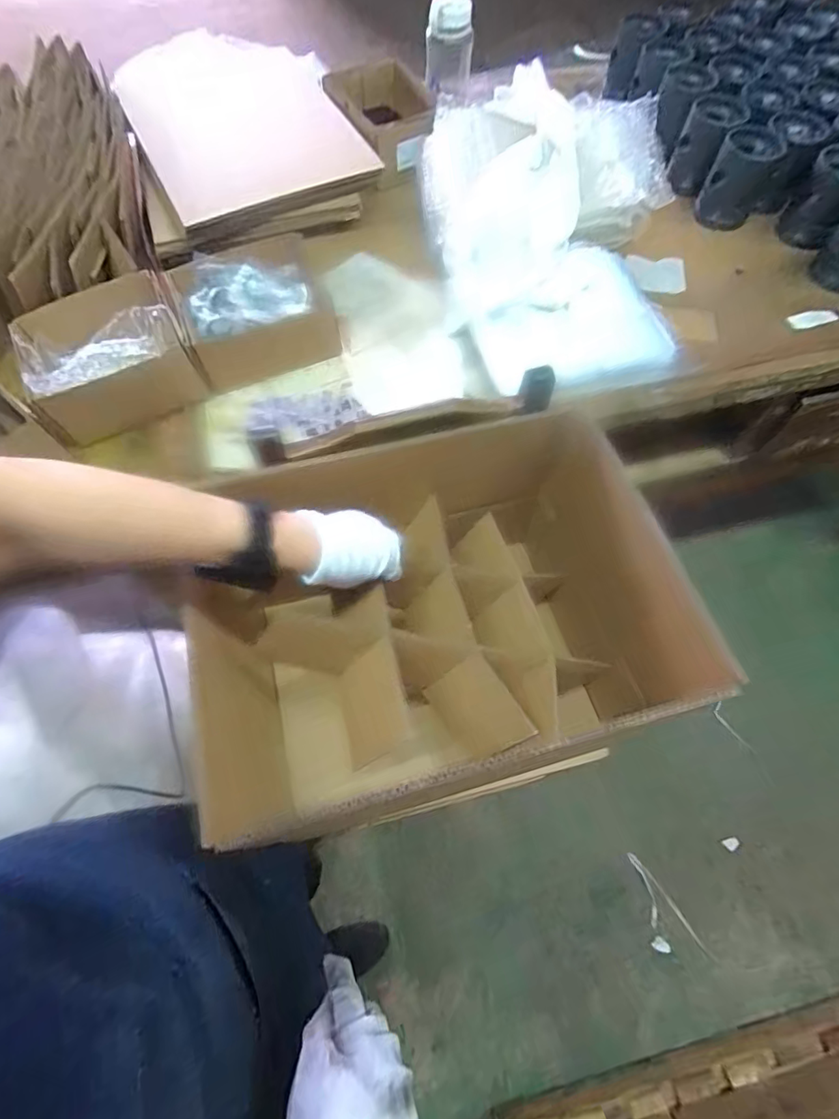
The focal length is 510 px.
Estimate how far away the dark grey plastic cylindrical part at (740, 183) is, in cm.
86.1
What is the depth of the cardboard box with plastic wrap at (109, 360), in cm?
66.2
